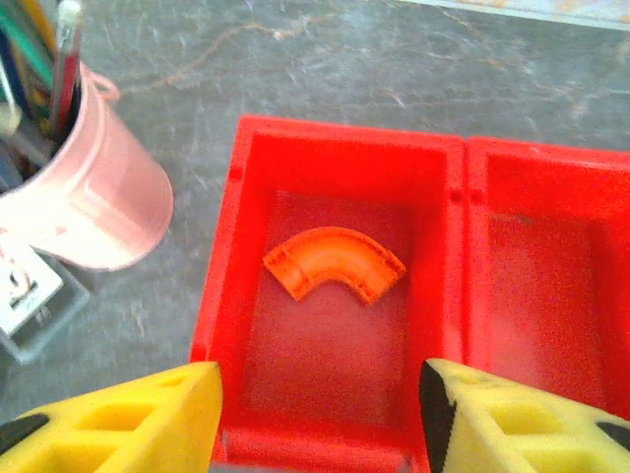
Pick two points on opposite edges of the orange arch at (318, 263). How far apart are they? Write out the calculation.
True size ~ 8.9 cm
Edge pixels: (263, 261), (404, 267)
Size in pixels = sqrt((404 - 263)**2 + (267 - 261)**2) = 141 px
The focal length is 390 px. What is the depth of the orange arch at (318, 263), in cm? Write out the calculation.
Distance = focal length * true size / size in pixels = 390 * 8.9 / 141 = 24.6 cm
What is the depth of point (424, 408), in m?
0.090
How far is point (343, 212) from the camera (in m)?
0.270
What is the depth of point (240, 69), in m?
0.312
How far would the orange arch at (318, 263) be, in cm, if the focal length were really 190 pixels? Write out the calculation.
Distance = focal length * true size / size in pixels = 190 * 8.9 / 141 = 12.0 cm
